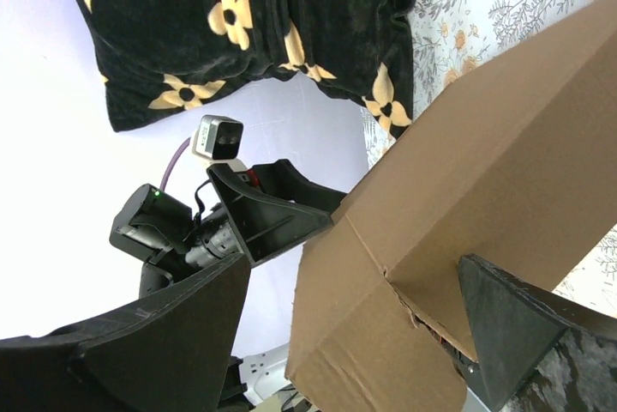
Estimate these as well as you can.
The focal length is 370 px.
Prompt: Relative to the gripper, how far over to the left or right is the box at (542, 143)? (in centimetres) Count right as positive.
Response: +7

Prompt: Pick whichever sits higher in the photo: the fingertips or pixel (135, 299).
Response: the fingertips

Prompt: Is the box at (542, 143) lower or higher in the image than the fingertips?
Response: higher

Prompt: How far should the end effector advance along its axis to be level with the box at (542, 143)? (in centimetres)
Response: 3

